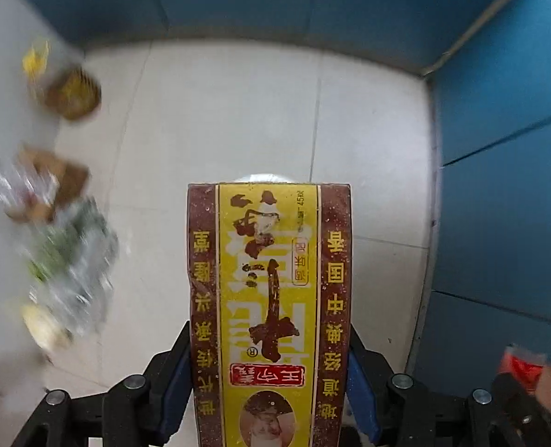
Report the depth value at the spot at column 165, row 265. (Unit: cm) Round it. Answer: From the lens, the spot at column 165, row 265 is about 74 cm away.
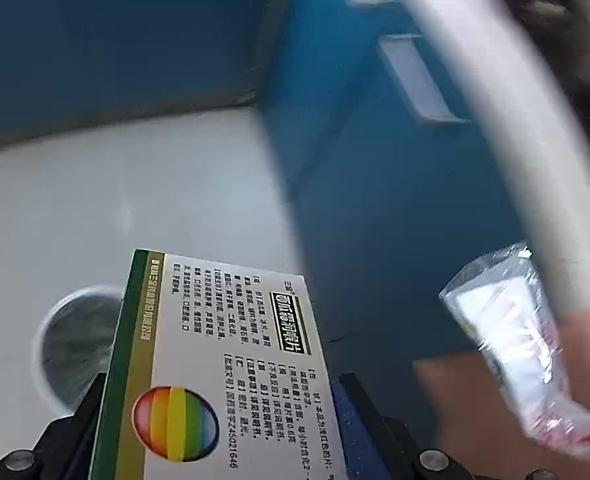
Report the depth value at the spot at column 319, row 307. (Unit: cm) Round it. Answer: From the lens, the spot at column 319, row 307 is about 87 cm away.
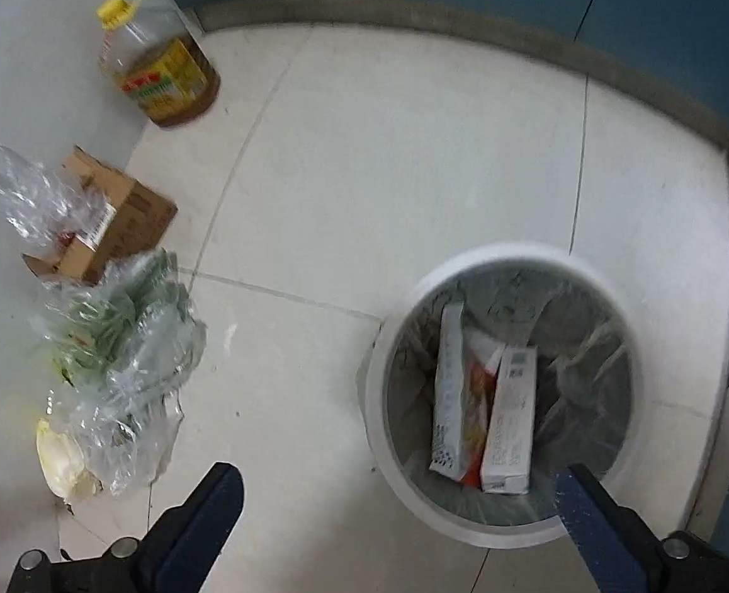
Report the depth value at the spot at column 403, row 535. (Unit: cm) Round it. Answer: From the lens, the spot at column 403, row 535 is about 49 cm away.
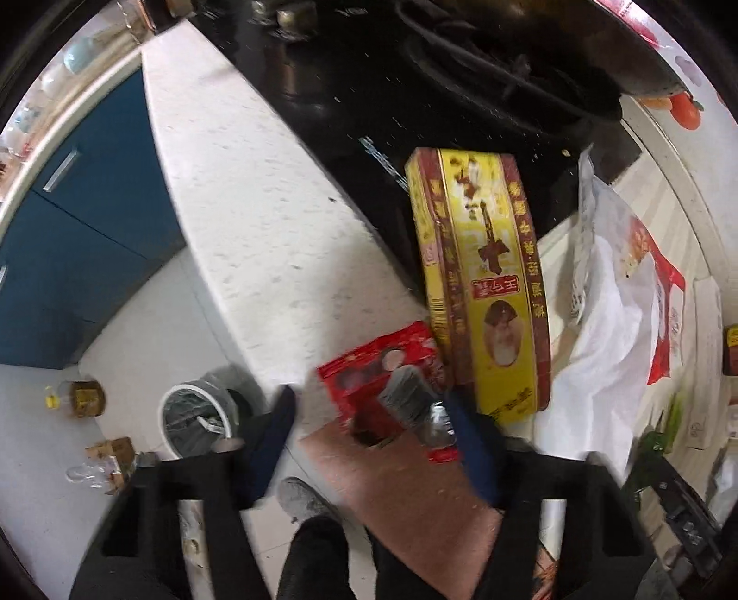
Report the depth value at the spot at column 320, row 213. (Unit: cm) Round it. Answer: From the lens, the spot at column 320, row 213 is about 17 cm away.
